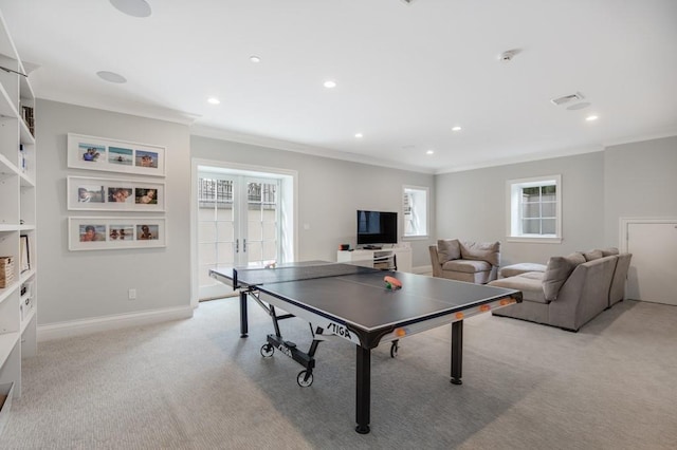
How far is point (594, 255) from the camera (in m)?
4.176
